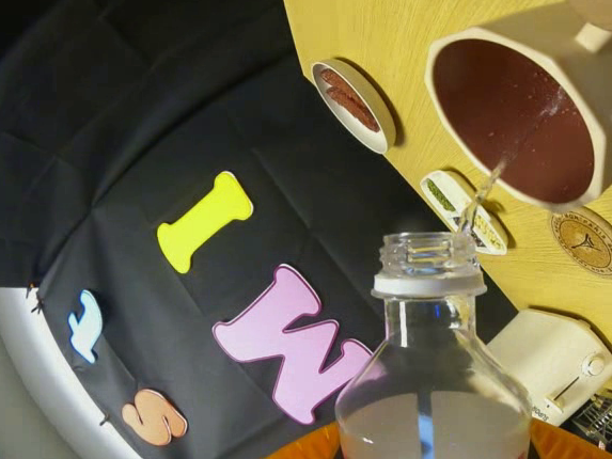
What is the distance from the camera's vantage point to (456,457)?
70 mm

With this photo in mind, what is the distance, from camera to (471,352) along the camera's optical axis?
88 mm

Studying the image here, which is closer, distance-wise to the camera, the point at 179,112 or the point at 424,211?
the point at 424,211

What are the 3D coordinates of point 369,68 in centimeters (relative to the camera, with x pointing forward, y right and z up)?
(47.3, 6.9, 27.7)

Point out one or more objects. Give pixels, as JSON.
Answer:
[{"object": "cup", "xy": [565, 107]}]

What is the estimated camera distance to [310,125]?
85.5cm

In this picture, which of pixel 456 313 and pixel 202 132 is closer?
pixel 456 313

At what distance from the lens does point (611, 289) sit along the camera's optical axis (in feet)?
0.89

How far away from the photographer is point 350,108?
593 mm

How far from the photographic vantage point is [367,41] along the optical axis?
413 millimetres

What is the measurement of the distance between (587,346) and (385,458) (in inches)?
16.82

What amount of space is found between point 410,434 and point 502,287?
2.248 feet

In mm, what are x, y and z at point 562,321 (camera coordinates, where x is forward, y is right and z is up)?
(389, 365, -152)

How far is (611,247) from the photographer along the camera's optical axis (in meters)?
0.23

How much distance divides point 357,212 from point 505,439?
2.367 feet

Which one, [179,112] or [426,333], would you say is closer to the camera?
[426,333]

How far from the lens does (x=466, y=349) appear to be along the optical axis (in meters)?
0.09

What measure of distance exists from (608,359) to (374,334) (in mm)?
490
